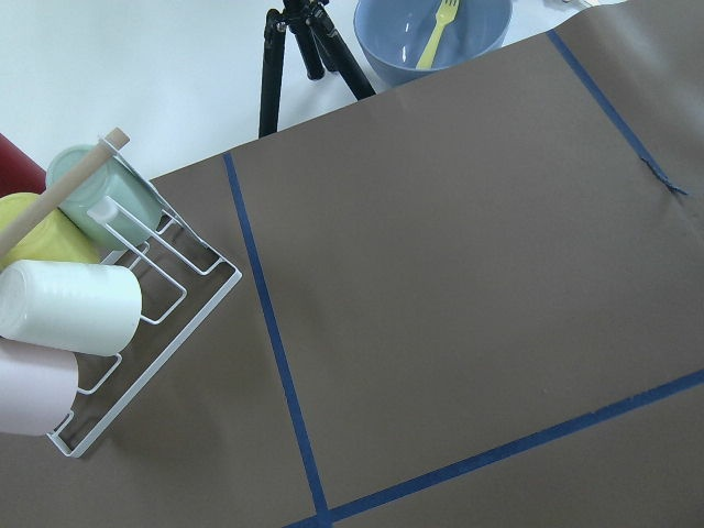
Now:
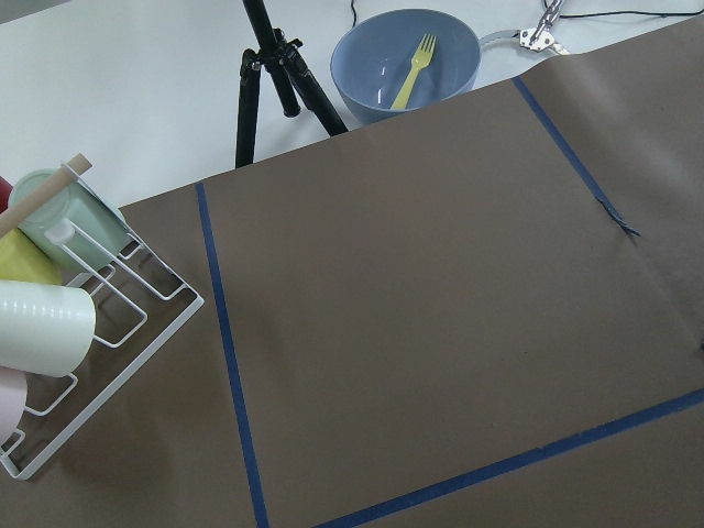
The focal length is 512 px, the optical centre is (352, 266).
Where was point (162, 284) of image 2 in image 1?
[198, 258]
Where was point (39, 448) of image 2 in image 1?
[88, 426]
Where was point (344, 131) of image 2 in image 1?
[372, 94]
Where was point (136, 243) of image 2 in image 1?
[168, 217]
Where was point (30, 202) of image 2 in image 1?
[70, 181]
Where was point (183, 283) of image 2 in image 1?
[219, 257]
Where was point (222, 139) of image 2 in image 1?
[241, 105]
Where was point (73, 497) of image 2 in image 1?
[127, 473]
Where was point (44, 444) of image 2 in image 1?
[93, 422]
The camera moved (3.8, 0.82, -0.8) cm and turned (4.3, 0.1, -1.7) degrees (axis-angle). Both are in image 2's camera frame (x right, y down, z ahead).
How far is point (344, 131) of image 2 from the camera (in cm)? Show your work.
Match in image 1: (372, 94)
Lens distortion: small
Corrected for the turn = (372, 94) rotated by (-4.3, -0.1, 1.7) degrees = (375, 136)
Disparity in x = 375 - 344 = 31 px
Pixels from centre = 375 - 352 = 23 px
Depth = (focal length * move right - pixels from centre * move ahead) / disparity = (512 * 3.8 - 23 * (-0.8)) / 31 = (1945.6 - (-18.4)) / 31 = 1964 / 31 = 63.4 cm
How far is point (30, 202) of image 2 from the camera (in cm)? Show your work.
Match in image 1: (70, 181)
Lens distortion: small
Corrected for the turn = (70, 181) rotated by (-4.3, -0.1, 1.7) degrees = (74, 212)
Disparity in x = 74 - 30 = 44 px
Pixels from centre = 74 - 352 = -278 px
Depth = (focal length * move right - pixels from centre * move ahead) / disparity = (512 * 3.8 - (-278) * (-0.8)) / 44 = (1945.6 - 222.4) / 44 = 1723.2 / 44 = 39.2 cm
